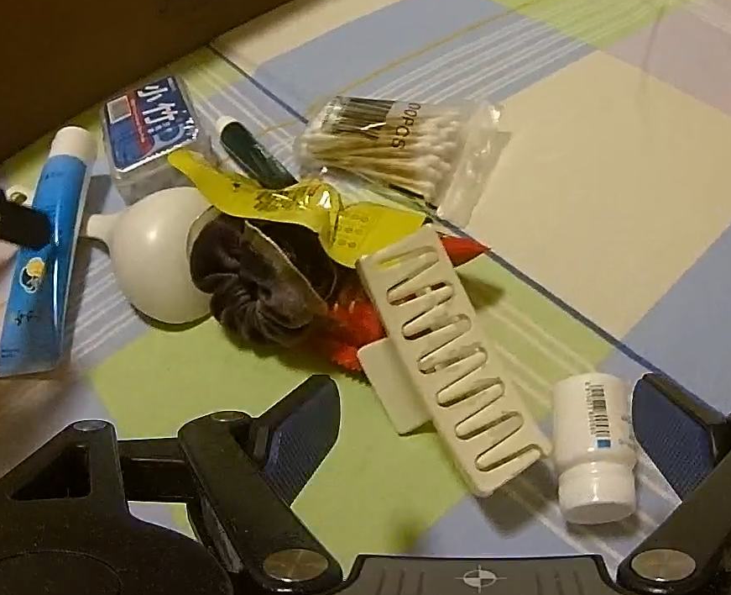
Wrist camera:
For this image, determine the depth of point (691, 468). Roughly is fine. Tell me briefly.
Maybe 0.09 m.
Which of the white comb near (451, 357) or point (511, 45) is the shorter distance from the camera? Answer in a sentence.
The white comb near (451, 357) is closest.
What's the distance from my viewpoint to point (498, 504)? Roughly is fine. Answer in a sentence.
It's about 0.21 m away.
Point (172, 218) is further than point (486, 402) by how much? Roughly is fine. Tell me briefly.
0.08 m, approximately.
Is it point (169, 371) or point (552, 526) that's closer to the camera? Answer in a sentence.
Point (552, 526) is in front.
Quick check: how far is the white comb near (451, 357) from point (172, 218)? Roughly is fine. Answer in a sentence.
It's about 0.15 m.
